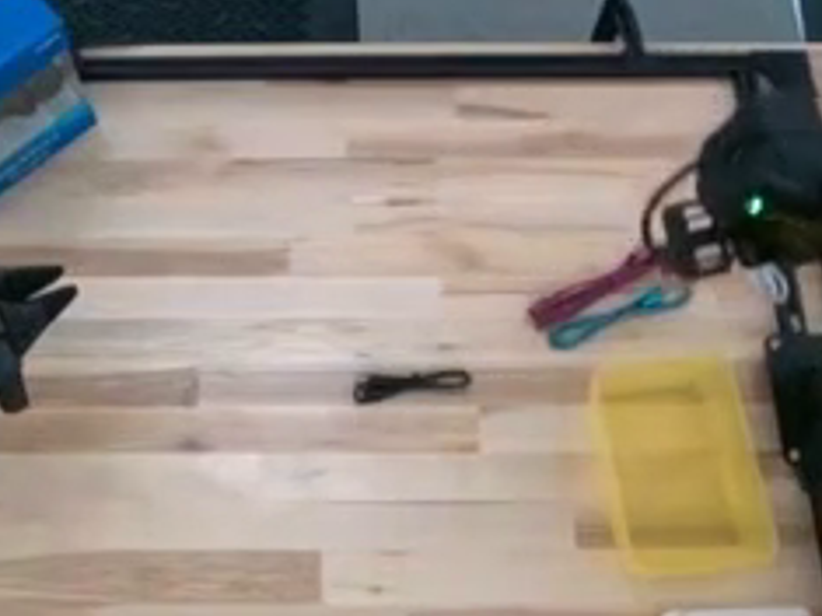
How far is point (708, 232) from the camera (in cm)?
75.9
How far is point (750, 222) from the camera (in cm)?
77.0
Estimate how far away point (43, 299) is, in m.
0.911
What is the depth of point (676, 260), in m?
0.765
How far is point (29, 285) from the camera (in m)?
0.945
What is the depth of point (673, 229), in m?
0.761
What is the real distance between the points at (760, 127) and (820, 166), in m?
0.043
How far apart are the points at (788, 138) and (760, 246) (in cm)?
15.0
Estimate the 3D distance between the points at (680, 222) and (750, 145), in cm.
11.5
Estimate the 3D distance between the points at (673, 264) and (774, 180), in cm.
13.3
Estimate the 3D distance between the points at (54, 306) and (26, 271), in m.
0.040
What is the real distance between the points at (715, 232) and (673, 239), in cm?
2.8
